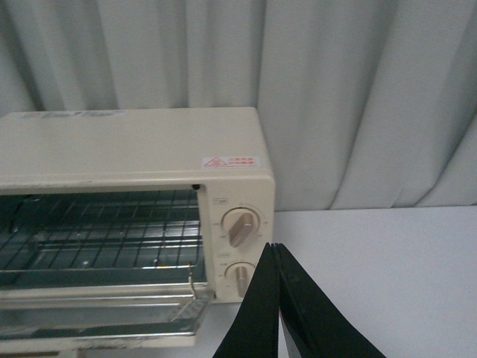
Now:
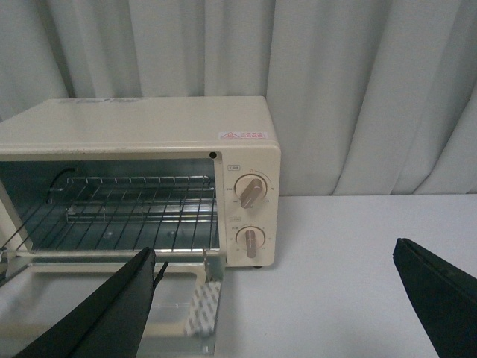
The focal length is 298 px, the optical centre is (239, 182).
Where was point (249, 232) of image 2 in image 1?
[239, 269]
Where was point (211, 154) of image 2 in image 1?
[194, 185]
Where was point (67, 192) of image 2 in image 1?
[32, 218]
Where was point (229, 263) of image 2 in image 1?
[217, 299]
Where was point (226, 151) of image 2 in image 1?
[212, 183]
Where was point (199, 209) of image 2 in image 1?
[183, 234]
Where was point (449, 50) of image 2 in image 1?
[459, 55]
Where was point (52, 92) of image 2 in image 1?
[15, 101]
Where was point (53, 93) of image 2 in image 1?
[16, 103]
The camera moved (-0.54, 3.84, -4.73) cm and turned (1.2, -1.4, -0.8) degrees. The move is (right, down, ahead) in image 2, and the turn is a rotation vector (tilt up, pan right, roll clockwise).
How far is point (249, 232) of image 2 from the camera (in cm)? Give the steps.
Same point in image 1: (239, 269)
Lens distortion: small
With the camera's turn undone = (239, 269) rotated by (-1.2, 1.4, 0.8) degrees = (245, 276)
Shift in y = 276 − 232 = 44 px
Pixels from centre = 276 − 182 = 94 px
Depth = (focal length × move down − pixels from centre × move ahead) / shift = (298 × 3.84 − 94 × (-4.73)) / 44 = (1144.32 − (-444.62)) / 44 = 1588.94 / 44 = 36.1 cm
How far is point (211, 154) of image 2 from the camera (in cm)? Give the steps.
Same point in image 1: (194, 185)
Lens distortion: small
With the camera's turn undone = (194, 185) rotated by (-1.2, 1.4, 0.8) degrees = (201, 191)
Shift in y = 191 − 154 = 37 px
Pixels from centre = 191 − 182 = 9 px
Depth = (focal length × move down − pixels from centre × move ahead) / shift = (298 × 3.84 − 9 × (-4.73)) / 37 = (1144.32 − (-42.57)) / 37 = 1186.89 / 37 = 32.1 cm
